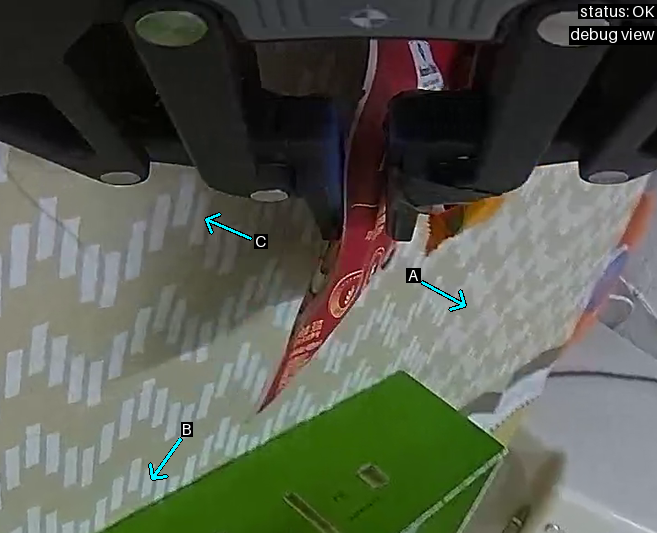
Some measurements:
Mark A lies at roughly 37 cm from the camera.
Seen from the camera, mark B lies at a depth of 23 cm.
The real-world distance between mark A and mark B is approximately 20 cm.
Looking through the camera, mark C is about 19 cm away.
